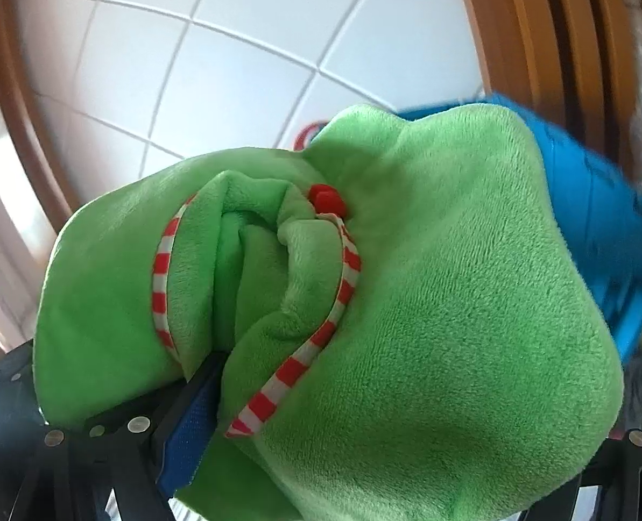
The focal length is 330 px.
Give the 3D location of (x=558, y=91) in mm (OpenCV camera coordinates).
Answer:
(603, -447, 609)

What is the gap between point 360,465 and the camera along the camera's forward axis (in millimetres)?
64

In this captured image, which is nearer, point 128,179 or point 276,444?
point 276,444

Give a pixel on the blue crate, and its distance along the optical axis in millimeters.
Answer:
[602,216], 240 millimeters

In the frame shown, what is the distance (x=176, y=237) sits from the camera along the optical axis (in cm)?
10.4

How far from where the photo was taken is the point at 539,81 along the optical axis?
2.004ft

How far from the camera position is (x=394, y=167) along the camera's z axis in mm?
110

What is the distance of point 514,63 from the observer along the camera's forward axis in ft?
2.06

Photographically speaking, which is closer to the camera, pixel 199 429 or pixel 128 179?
pixel 199 429

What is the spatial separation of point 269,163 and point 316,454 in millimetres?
110

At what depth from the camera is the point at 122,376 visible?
0.10 metres

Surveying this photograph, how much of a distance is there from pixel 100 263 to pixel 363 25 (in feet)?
3.00

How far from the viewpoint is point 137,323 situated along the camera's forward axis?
101mm

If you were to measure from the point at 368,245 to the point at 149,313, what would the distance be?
3.01 inches

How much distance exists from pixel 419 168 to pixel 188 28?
1.03 m

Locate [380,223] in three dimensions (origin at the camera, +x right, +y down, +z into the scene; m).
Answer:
(0.018, -0.011, 0.100)

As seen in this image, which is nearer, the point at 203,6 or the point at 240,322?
the point at 240,322

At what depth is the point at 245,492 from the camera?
9.0 cm
